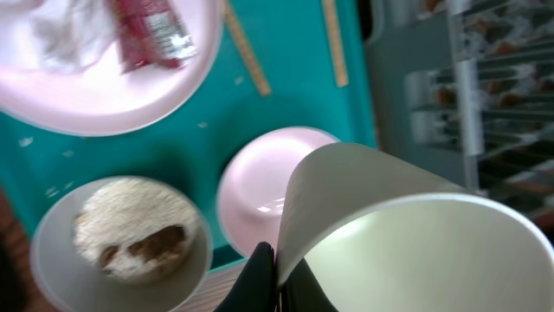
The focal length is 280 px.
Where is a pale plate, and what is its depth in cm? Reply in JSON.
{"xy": [99, 102], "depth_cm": 21.9}
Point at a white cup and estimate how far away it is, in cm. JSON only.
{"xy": [412, 246], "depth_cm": 12.2}
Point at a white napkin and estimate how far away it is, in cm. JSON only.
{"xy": [56, 31], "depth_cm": 19.7}
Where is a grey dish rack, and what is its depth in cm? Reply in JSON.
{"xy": [460, 52], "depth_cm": 17.7}
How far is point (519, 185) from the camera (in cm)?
24.7
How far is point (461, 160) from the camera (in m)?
0.202
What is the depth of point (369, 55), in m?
0.259
